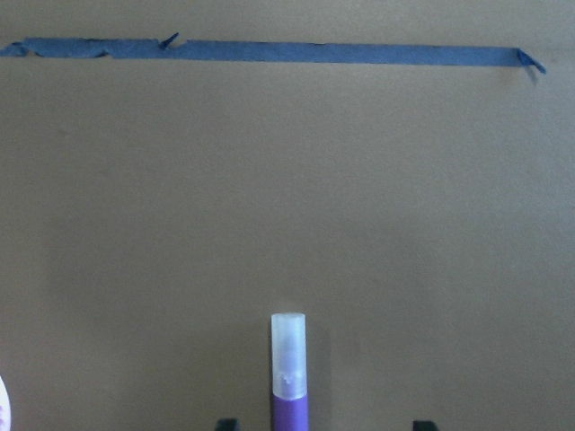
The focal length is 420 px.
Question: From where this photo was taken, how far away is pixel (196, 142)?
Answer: 20.5 cm

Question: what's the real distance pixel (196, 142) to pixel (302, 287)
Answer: 8.9 cm

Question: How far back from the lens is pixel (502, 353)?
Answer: 20.3 cm

